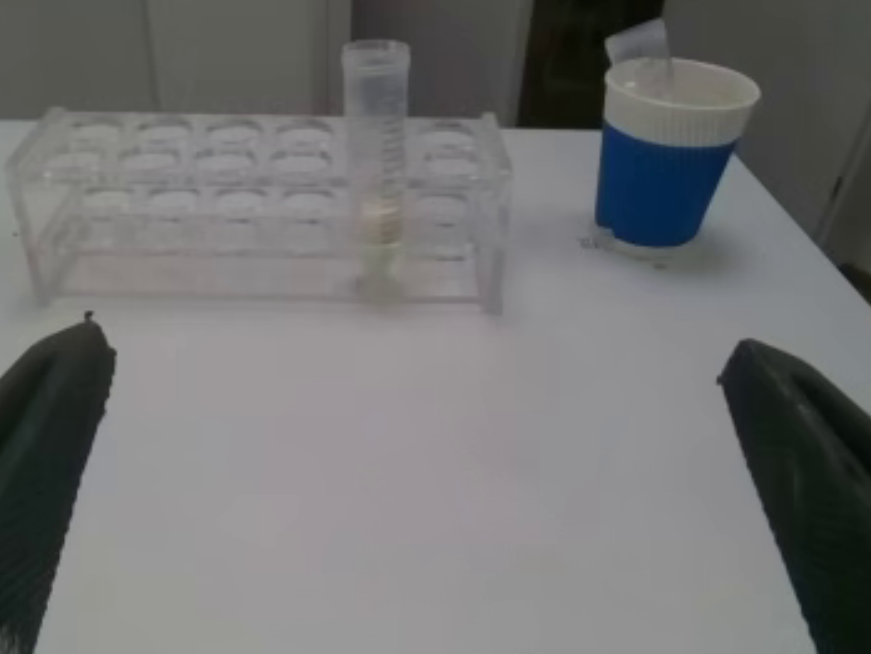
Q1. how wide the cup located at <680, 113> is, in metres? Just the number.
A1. 0.063

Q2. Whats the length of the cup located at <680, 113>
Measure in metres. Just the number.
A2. 0.103

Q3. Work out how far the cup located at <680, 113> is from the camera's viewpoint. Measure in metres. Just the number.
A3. 0.396

